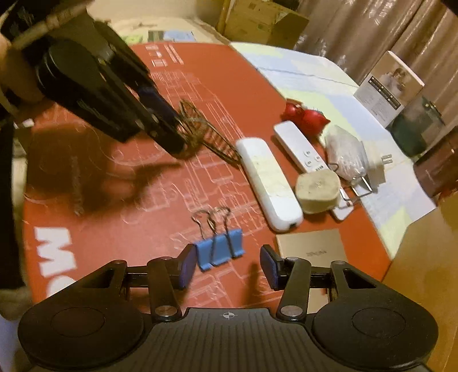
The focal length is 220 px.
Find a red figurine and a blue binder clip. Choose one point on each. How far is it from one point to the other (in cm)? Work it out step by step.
Red figurine: at (311, 122), depth ≈ 26.9 cm
Blue binder clip: at (217, 249), depth ≈ 15.9 cm
Gap in the image plane ≈ 19.1 cm
Depth gap = 26.9 − 15.9 = 11.0 cm
Straight-line distance = √(gap in the image plane² + depth gap²) = √(19.1² + 11.0²) = 22.0 cm
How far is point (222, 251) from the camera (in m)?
0.160
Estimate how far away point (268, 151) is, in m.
0.215
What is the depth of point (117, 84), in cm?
9.4
